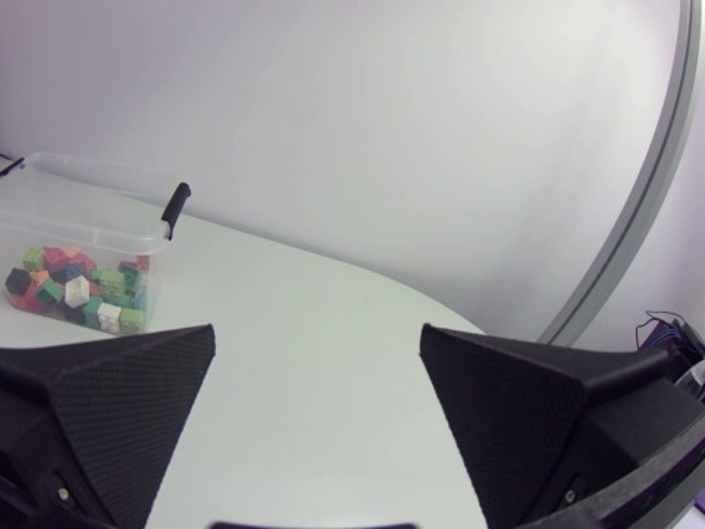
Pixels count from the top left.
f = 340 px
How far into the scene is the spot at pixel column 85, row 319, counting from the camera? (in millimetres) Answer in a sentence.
The spot at pixel column 85, row 319 appears at a camera distance of 330 millimetres.

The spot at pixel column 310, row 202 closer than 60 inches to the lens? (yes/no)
yes

